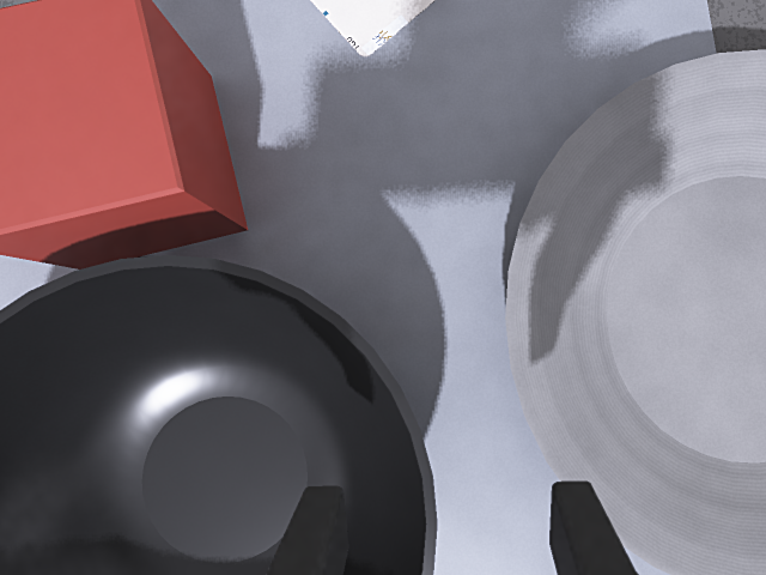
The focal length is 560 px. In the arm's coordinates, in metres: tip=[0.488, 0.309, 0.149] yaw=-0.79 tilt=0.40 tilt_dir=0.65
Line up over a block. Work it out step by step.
Block: pixel (77, 133)
Going straight down, the gripper lands at: (435, 453)
Gap right in the picture ≈ -0.094 m
Gap up in the picture ≈ 0.099 m
Picture right, in the arm's axes = (cos(yaw), sin(yaw)) = (cos(-0.79), sin(-0.79)) = (0.704, -0.710)
Picture up, in the arm's axes = (-sin(yaw), cos(yaw)) = (0.710, 0.704)
Move = gap right × picture right + gap up × picture up = -0.094 × (0.704, -0.710) + 0.099 × (0.710, 0.704) = (0.004, 0.136) m
Target = tip + move = (0.488, 0.309) + (0.004, 0.136) = (0.492, 0.445) m
Distance to move = √(0.004² + 0.136²) = 0.136 m
Lined up before moving (within 0.02 m)? 0.136 ≥ 0.02, so no
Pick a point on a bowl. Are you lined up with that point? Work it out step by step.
Bowl: pixel (168, 430)
Going straight down, the gripper lands at: (435, 453)
Gap right in the picture ≈ -0.094 m
Gap up in the picture ≈ 0.012 m
Picture right, in the arm's axes = (cos(yaw), sin(yaw)) = (cos(-0.79), sin(-0.79)) = (0.704, -0.710)
Picture up, in the arm's axes = (-sin(yaw), cos(yaw)) = (0.710, 0.704)
Move = gap right × picture right + gap up × picture up = -0.094 × (0.704, -0.710) + 0.012 × (0.710, 0.704) = (-0.058, 0.075) m
Target = tip + move = (0.488, 0.309) + (-0.058, 0.075) = (0.430, 0.384) m
Distance to move = √((-0.058)² + 0.075²) = 0.095 m
Lined up (within 0.02 m)? 0.095 ≥ 0.02, so no
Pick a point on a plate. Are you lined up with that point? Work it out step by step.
Plate: pixel (743, 318)
Going straight down, the gripper lands at: (435, 453)
Gap right in the picture ≈ 0.116 m
Gap up in the picture ≈ 0.046 m
Picture right, in the arm's axes = (cos(yaw), sin(yaw)) = (cos(-0.79), sin(-0.79)) = (0.704, -0.710)
Picture up, in the arm's axes = (-sin(yaw), cos(yaw)) = (0.710, 0.704)
Move = gap right × picture right + gap up × picture up = 0.116 × (0.704, -0.710) + 0.046 × (0.710, 0.704) = (0.114, -0.050) m
Target = tip + move = (0.488, 0.309) + (0.114, -0.050) = (0.602, 0.259) m
Distance to move = √(0.114² + (-0.050)²) = 0.124 m
Lined up (within 0.02 m)? 0.124 ≥ 0.02, so no
